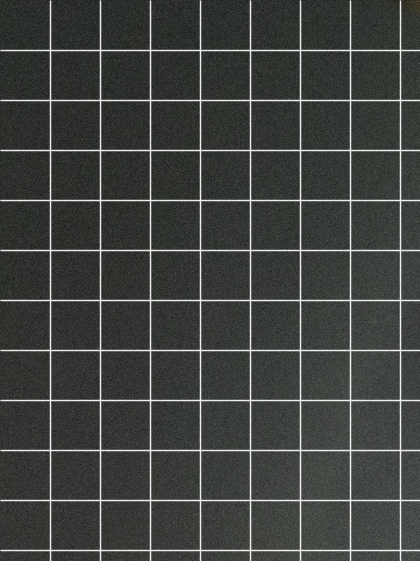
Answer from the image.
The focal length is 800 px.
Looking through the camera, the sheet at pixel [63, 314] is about 94 mm away.
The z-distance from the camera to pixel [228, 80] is 89 mm.
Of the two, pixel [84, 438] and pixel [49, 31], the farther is pixel [84, 438].
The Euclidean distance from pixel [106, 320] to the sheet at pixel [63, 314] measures 6 mm.
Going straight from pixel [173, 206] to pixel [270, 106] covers 16 mm.
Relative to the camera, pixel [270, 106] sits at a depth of 94 mm.
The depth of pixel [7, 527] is 106 mm.
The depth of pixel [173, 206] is 94 mm.
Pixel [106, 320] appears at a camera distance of 97 mm.
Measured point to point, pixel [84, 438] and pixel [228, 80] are 49 mm apart.
